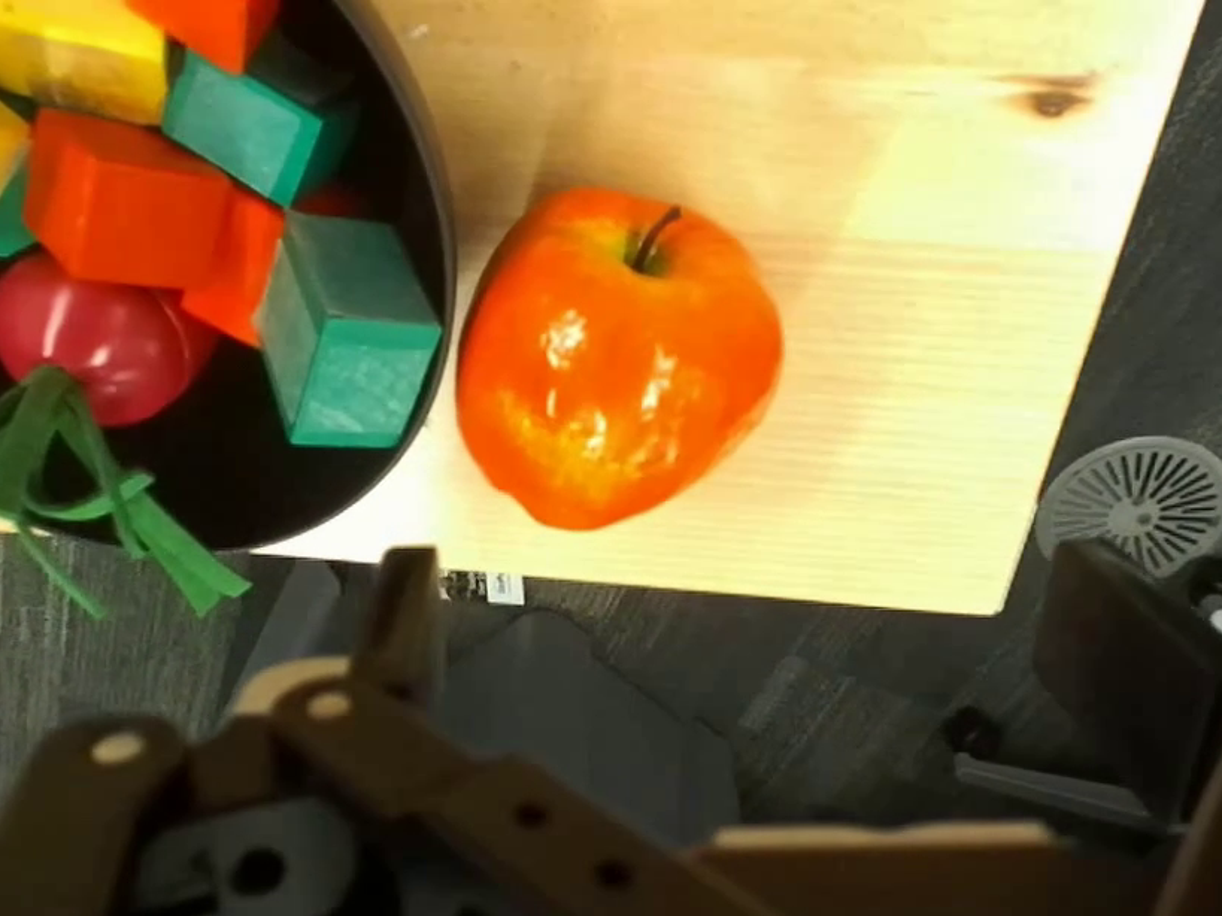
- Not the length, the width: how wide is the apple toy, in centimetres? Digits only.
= 8.3
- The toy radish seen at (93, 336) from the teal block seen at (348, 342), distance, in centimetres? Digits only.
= 8.0
